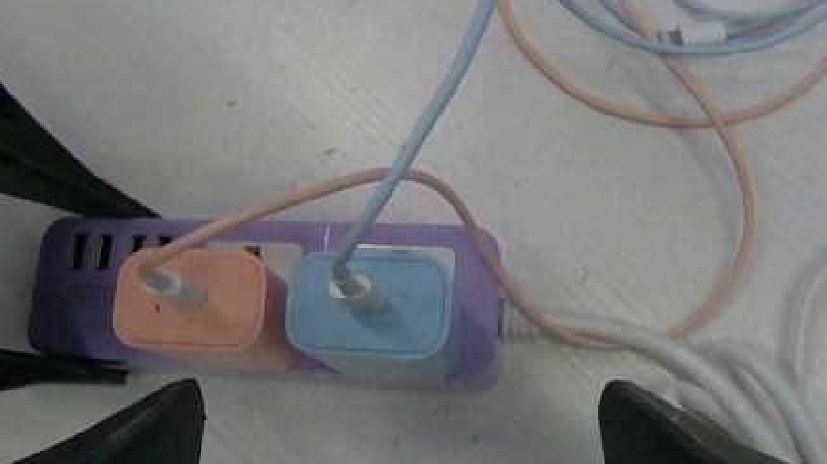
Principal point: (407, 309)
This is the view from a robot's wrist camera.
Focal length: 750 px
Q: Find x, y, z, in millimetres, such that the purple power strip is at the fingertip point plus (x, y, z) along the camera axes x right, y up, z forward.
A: (-108, 38, 103)
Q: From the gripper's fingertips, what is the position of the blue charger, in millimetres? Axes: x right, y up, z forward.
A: (2, 11, 27)
